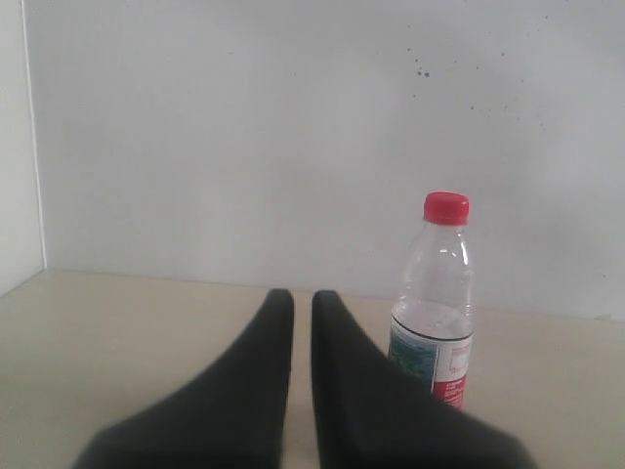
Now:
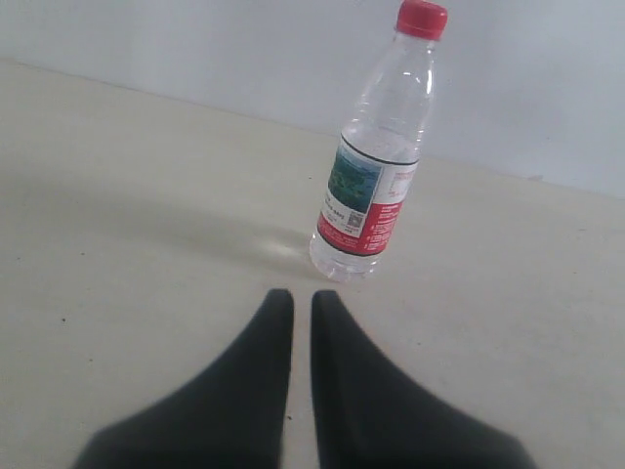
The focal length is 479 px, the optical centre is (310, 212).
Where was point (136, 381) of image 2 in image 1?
out of view
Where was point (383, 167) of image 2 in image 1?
[438, 345]
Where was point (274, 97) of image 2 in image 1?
[324, 272]
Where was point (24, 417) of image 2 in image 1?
out of view
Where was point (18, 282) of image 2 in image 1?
out of view
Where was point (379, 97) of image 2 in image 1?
[421, 278]
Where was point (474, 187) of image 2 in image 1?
[540, 337]
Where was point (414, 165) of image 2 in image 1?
[469, 338]
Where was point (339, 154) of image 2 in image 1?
[393, 334]
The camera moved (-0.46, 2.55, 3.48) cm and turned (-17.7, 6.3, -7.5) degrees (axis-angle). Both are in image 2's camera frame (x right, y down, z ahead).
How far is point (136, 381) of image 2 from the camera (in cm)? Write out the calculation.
Match in image 1: out of view, so can't triangulate
Depth ~ 31.0 cm
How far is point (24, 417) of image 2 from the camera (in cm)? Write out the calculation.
Match in image 1: out of view, so can't triangulate
Depth ~ 27.7 cm
